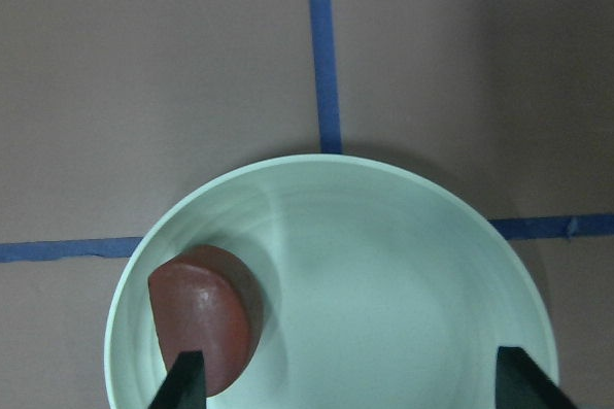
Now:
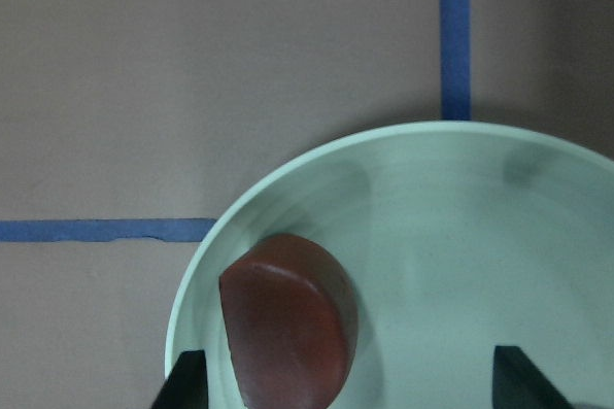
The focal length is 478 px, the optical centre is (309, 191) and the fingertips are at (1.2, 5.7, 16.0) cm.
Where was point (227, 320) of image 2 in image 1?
[155, 313]
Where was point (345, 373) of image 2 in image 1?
[251, 349]
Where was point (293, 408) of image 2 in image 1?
[211, 381]
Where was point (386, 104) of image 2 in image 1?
[279, 142]
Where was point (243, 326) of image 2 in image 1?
[168, 316]
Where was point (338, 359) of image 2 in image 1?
[244, 337]
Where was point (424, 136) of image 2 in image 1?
[306, 165]
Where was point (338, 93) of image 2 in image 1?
[242, 134]
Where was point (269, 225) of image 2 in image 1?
[190, 238]
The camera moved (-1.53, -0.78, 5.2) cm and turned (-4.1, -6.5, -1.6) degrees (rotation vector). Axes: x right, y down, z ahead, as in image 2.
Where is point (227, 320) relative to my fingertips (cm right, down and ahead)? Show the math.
Same point in image 1: (155, 313)
Lens distortion: small
Corrected for the turn = (155, 313) rotated by (4.1, 6.5, 1.6) degrees = (212, 271)
Parallax in y = 271 - 320 = -49 px
Pixels from centre = 271 - 191 = 80 px
Depth = (focal length * move down - pixels from centre * move ahead) / parallax = (478 * (-0.78) - 80 * 5.2) / (-49) = (-372.84 - 416) / (-49) = -788.84 / (-49) = 16.1 cm
Right of the camera = (x - centre x) * depth / focal length = (227 - 309) * 16.1 / 478 = -2.8 cm
Down from the camera = (y - centre y) * depth / focal length = (320 - 191) * 16.1 / 478 = 4.3 cm
Offset = (right, down, depth) - fingertips = (-2.8, 4.3, 16.1) - (1.2, 5.7, 16.0) = (-4.0, -1.4, 0.1) cm
If I closed now, would that point be between the fingertips? maybe
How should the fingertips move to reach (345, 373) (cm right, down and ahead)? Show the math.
Same point in image 1: (251, 349)
Lens distortion: small
Corrected for the turn = (251, 349) rotated by (4.1, 6.5, 1.6) degrees = (302, 310)
Parallax in y = 310 - 373 = -63 px
Pixels from centre = 310 - 191 = 119 px
Depth = (focal length * move down - pixels from centre * move ahead) / parallax = (478 * (-0.78) - 119 * 5.2) / (-63) = (-372.84 - 618.8) / (-63) = -991.64 / (-63) = 15.7 cm
Right of the camera = (x - centre x) * depth / focal length = (345 - 309) * 15.7 / 478 = 1.2 cm
Down from the camera = (y - centre y) * depth / focal length = (373 - 191) * 15.7 / 478 = 6.0 cm
Offset = (right, down, depth) - fingertips = (1.2, 6.0, 15.7) - (1.2, 5.7, 16.0) = (0.0, 0.3, -0.3) cm
If I closed now, would that point be between the fingertips? yes
